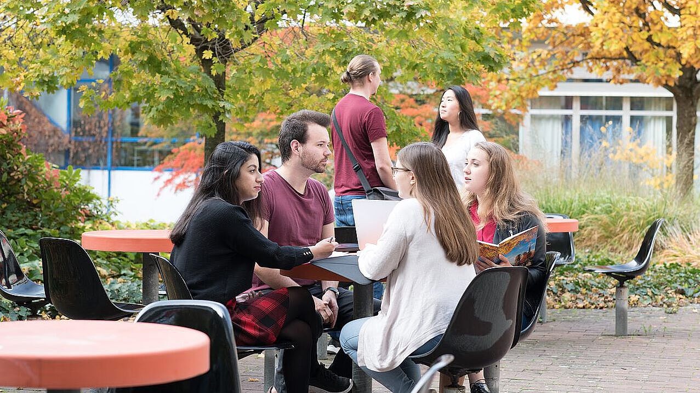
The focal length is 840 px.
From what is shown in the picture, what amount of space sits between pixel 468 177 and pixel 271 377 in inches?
57.7

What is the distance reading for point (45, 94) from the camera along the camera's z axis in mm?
25016

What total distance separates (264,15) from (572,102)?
16.7m

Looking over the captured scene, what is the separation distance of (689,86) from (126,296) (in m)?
10.3

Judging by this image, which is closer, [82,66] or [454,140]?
[454,140]

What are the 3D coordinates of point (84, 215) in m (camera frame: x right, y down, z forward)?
(-3.11, 0.22, 9.79)

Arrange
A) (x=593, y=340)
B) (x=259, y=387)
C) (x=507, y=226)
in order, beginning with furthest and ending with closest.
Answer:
(x=593, y=340)
(x=259, y=387)
(x=507, y=226)

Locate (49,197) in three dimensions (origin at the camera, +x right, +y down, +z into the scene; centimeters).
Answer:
(-339, 1, 942)

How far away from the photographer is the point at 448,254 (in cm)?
339

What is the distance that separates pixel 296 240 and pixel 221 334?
1.98 meters

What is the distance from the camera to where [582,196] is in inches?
504

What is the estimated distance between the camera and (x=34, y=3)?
23.3 feet

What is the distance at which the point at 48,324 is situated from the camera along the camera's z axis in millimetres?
2238

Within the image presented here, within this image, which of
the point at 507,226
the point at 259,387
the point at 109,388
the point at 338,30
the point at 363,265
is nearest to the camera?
the point at 109,388

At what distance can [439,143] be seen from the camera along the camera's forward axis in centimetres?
603

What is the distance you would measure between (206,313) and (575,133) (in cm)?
2149

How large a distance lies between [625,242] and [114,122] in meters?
17.2

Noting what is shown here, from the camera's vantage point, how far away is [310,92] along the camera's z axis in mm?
9516

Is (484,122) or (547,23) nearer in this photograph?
(547,23)

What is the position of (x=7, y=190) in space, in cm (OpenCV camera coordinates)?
(-380, -7, 927)

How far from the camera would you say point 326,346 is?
5.87 metres

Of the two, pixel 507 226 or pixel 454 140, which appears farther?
pixel 454 140

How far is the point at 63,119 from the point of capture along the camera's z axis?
83.3 ft
